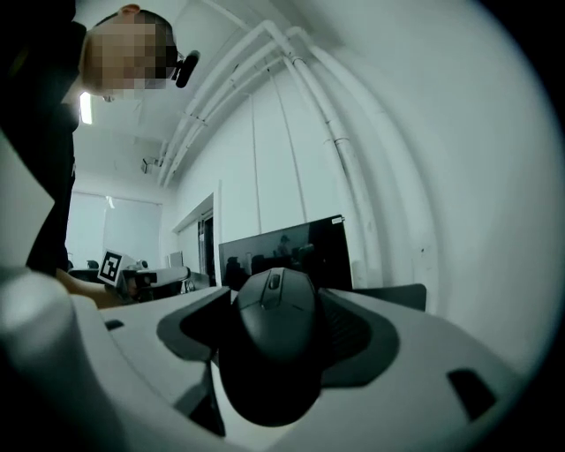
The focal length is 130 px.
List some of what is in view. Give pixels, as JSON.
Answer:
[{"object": "small black plastic computer mouse", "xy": [275, 340]}, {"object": "scroll wheel", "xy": [275, 281]}]

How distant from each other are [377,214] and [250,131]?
3.632 ft

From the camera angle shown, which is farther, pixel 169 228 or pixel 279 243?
pixel 169 228

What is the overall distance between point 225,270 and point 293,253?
418mm

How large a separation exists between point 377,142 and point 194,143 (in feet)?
7.704

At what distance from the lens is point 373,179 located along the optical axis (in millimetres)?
451

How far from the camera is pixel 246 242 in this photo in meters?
0.520

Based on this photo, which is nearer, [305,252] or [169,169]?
[305,252]

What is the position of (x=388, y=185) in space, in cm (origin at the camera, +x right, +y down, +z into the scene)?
(42.2, -15.0, 41.5)

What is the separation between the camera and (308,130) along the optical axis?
0.644 meters

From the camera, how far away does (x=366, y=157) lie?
0.467m

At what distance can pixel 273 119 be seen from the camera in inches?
32.32

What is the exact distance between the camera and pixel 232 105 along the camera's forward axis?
4.006 ft

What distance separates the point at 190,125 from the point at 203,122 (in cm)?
24.9

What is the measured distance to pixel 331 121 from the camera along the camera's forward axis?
489mm

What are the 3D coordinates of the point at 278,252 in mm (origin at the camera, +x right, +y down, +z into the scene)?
(-1, 85, 410)

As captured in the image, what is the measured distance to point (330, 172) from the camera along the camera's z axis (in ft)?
1.851

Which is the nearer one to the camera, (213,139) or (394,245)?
(394,245)
